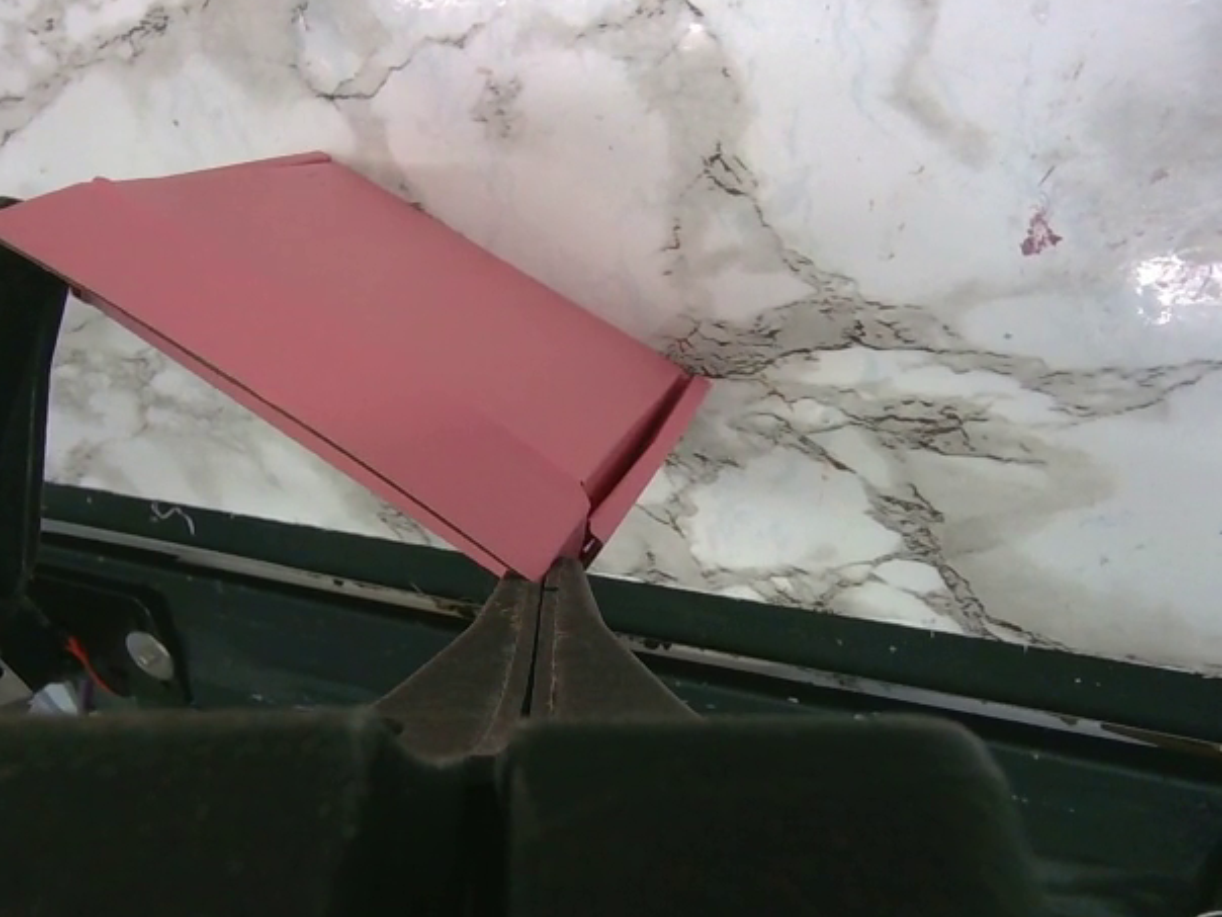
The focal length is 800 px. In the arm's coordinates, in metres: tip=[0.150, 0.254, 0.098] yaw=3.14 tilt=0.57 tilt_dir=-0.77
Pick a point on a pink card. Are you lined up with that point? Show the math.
Pink card: pixel (442, 377)
Going straight down, the gripper lands at: (688, 409)
Gap right in the picture ≈ -0.032 m
Gap up in the picture ≈ 0.028 m
Picture right, in the arm's axes = (cos(yaw), sin(yaw)) = (cos(3.14), sin(3.14)) = (-1.000, 0.002)
Picture up, in the arm's axes = (-sin(yaw), cos(yaw)) = (-0.002, -1.000)
Move = gap right · picture right + gap up · picture up = -0.032 · (-1.000, 0.002) + 0.028 · (-0.002, -1.000) = (0.032, -0.028) m
New position = tip + move = (0.150, 0.254) + (0.032, -0.028) = (0.182, 0.226) m
Length of the move = √(0.032² + (-0.028)²) = 0.043 m
Lined up (within 0.02 m)? 0.043 ≥ 0.02, so no
